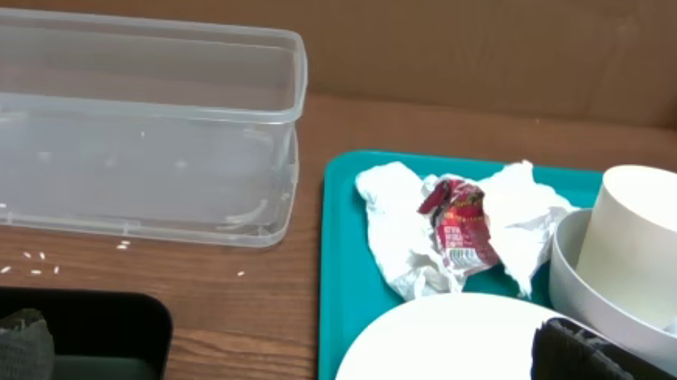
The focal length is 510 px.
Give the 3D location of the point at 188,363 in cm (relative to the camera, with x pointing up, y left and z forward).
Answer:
(-9.6, 8.3, 27.8)

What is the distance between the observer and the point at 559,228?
1.117 feet

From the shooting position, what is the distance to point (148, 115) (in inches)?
11.74

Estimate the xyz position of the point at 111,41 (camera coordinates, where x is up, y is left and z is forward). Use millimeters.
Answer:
(139, 213, 448)

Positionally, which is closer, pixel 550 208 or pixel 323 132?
pixel 550 208

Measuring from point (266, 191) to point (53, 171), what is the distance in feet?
0.482

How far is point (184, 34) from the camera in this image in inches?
17.65

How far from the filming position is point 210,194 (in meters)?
0.351

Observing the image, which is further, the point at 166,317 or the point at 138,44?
the point at 138,44

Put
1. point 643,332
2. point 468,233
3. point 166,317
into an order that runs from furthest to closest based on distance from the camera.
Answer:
point 468,233 > point 643,332 > point 166,317

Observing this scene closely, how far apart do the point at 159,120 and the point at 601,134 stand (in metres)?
0.516

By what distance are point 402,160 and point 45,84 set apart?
35.7 centimetres

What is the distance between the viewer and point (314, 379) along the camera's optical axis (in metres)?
0.282

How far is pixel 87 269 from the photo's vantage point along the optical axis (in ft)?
1.064

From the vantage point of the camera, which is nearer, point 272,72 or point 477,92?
point 272,72

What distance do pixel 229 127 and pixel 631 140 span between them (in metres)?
0.500

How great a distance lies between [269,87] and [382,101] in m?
0.183

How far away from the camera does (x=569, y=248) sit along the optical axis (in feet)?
1.147

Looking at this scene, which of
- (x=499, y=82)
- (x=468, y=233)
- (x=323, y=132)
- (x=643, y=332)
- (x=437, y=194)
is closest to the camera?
(x=643, y=332)

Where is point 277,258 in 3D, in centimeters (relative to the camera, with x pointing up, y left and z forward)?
(-4.8, 4.4, 35.9)

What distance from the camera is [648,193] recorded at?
0.327 m

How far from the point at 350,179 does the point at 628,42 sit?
1.233ft

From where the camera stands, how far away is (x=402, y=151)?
1.693 ft
